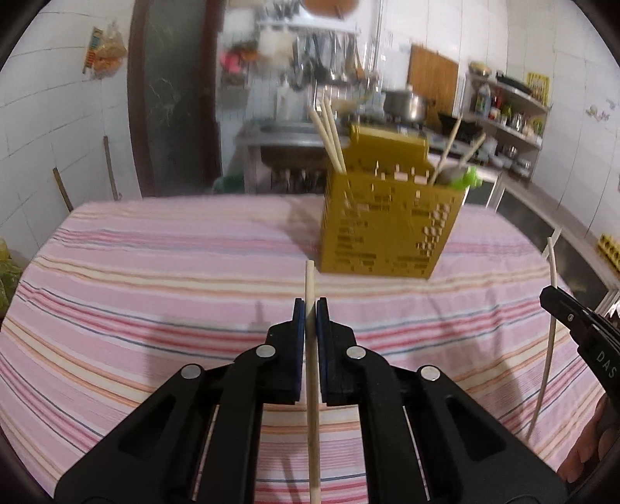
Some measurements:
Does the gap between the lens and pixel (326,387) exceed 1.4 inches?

yes

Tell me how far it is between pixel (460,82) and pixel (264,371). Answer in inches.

82.3

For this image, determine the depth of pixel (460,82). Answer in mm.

1225

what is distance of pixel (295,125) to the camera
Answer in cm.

116.2

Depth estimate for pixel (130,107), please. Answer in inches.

40.7

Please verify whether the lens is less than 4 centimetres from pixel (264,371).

no

